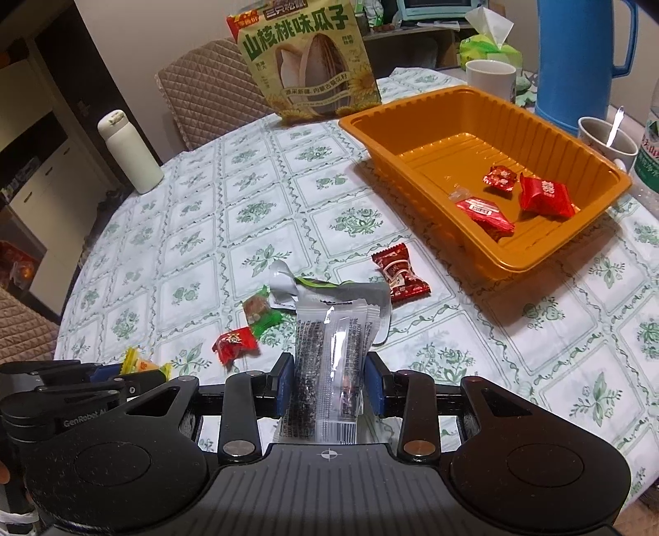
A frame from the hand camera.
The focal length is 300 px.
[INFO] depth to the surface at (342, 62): 0.39 m
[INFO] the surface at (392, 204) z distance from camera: 0.32 m
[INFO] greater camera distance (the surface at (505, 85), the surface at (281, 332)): The surface at (505, 85)
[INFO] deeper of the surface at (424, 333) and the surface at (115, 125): The surface at (115, 125)
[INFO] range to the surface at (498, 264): 0.17 m
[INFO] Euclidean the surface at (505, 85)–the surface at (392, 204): 0.28 m
